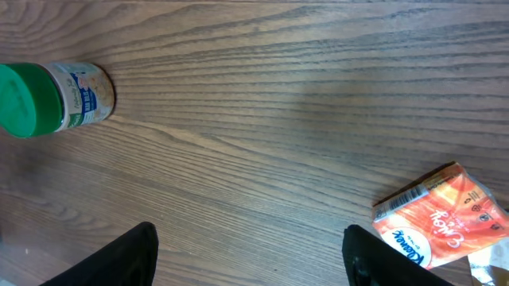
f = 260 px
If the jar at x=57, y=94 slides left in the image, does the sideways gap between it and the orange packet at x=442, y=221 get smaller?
no
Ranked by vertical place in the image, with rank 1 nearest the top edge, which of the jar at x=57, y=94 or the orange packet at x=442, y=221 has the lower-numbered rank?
the jar
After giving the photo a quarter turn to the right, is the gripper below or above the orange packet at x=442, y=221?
above
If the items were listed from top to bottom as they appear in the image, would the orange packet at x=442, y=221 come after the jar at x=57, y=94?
yes
